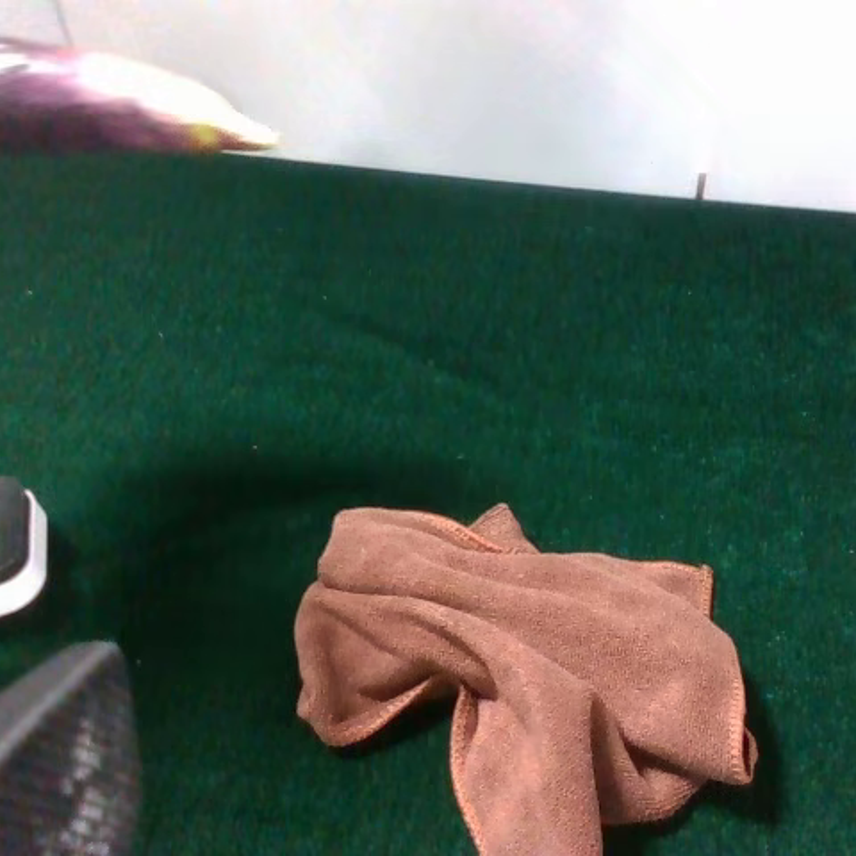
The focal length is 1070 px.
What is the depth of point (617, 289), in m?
0.62
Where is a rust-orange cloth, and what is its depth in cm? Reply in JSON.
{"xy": [525, 667], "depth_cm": 40.5}
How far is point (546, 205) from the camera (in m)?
0.68
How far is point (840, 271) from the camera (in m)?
0.62
